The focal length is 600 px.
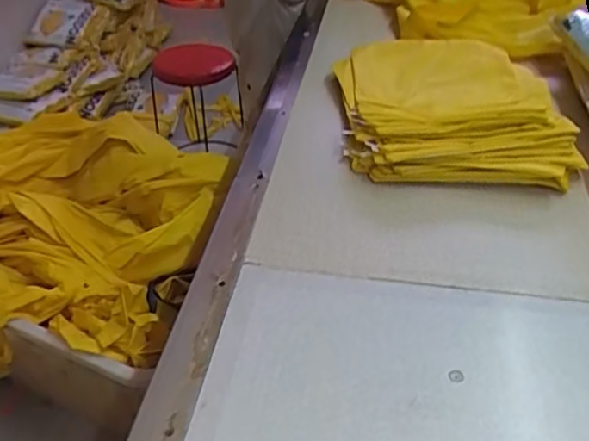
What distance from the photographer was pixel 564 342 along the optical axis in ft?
1.96

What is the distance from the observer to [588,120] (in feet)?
2.89

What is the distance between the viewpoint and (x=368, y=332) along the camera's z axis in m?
0.60

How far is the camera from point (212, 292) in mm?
652

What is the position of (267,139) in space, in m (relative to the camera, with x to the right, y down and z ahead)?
(-0.040, -0.120, 0.883)

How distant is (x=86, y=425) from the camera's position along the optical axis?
1364 mm

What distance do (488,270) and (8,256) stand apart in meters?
1.04

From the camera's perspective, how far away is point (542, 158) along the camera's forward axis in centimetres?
78.9

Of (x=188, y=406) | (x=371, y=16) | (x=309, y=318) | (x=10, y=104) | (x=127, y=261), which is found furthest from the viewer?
(x=10, y=104)

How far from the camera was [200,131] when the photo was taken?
2.17 metres

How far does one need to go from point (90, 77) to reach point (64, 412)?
4.107ft

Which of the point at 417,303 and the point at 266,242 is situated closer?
the point at 417,303

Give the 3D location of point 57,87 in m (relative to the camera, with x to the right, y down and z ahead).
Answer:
(-0.814, -0.457, 2.069)

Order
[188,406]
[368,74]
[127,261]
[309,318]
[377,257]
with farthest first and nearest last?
[127,261], [368,74], [377,257], [309,318], [188,406]

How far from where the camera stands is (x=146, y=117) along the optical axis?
6.703 feet

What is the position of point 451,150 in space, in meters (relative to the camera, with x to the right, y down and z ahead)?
(0.211, -0.094, 0.802)

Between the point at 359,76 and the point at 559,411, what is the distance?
0.60m

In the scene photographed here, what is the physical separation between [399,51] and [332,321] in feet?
1.90

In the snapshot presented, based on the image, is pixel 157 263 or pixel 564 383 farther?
pixel 157 263

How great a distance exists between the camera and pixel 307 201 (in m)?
0.76

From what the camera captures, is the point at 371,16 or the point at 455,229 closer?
the point at 455,229

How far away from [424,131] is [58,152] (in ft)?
3.20

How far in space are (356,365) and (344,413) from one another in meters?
0.05
